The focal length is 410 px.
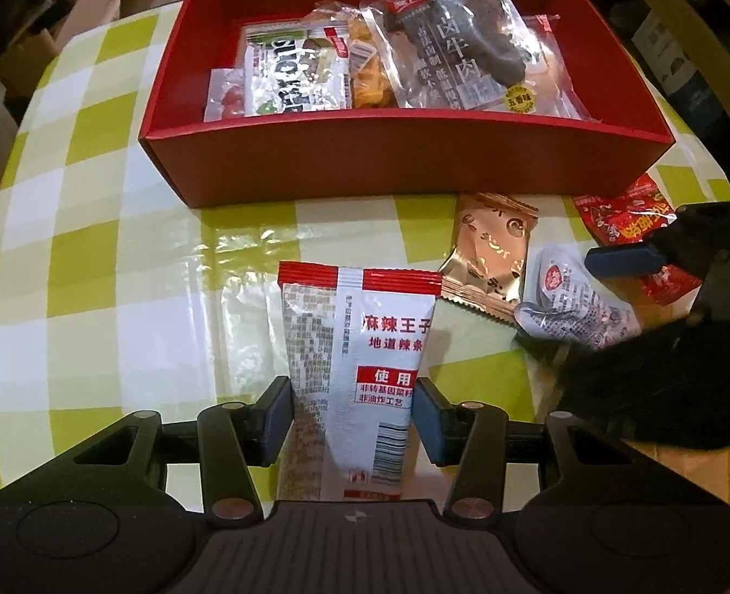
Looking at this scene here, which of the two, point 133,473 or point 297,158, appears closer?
point 133,473

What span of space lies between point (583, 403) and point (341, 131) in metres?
0.15

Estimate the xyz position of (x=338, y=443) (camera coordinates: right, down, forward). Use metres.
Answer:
(-0.010, 0.056, 0.149)

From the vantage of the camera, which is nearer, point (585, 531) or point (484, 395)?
point (585, 531)

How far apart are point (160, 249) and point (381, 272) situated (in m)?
0.14

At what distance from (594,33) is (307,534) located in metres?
0.33

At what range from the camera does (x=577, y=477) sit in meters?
0.06

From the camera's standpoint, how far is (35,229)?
0.21 meters

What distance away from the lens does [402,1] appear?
7.83 inches

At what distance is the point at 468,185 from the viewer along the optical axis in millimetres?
220

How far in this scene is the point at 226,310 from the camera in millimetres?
203

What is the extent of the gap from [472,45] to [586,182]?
0.11m

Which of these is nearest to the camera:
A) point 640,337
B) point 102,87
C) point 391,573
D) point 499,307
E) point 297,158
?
point 391,573

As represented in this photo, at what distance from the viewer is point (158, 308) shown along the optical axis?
201 mm

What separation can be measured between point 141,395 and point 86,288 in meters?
0.07

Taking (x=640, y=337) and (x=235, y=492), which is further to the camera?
(x=640, y=337)

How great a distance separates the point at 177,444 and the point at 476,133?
17.0 cm

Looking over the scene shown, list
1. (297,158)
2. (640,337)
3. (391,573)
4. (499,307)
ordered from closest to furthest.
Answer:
(391,573), (640,337), (297,158), (499,307)

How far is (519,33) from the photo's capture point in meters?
0.19

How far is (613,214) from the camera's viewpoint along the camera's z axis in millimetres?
227

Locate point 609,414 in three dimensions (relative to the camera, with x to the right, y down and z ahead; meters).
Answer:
(0.093, 0.044, 0.130)

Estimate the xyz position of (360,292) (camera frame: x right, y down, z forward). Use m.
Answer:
(-0.001, -0.002, 0.149)

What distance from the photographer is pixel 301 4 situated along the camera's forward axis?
257mm
